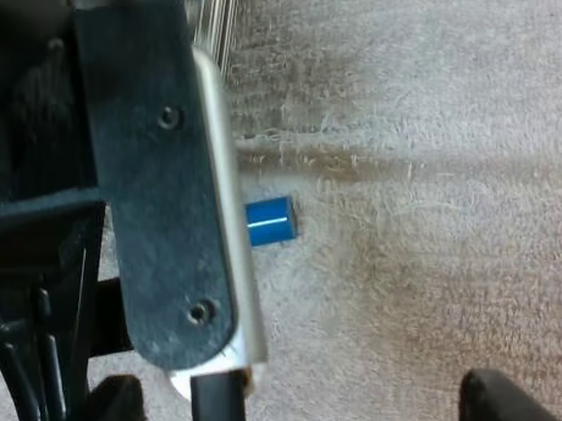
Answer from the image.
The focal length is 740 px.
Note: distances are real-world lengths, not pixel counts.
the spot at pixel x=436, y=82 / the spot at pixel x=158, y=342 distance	185 mm.
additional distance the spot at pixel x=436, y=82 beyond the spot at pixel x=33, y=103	122 mm.
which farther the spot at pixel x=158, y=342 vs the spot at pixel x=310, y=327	The spot at pixel x=310, y=327.
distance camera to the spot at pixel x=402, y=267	299 mm.
